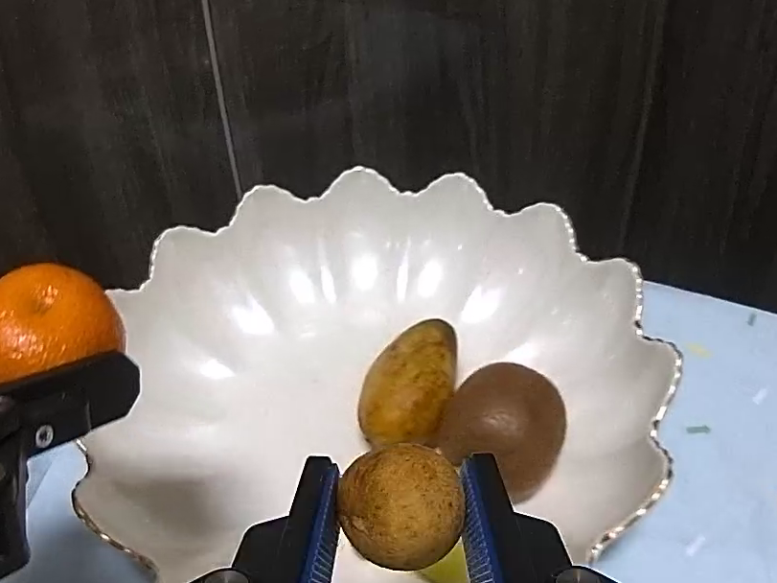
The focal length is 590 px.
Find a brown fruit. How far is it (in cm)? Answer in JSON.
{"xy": [401, 504], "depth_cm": 10.4}
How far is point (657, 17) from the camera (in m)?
0.510
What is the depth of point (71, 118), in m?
0.406
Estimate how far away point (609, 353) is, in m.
0.281
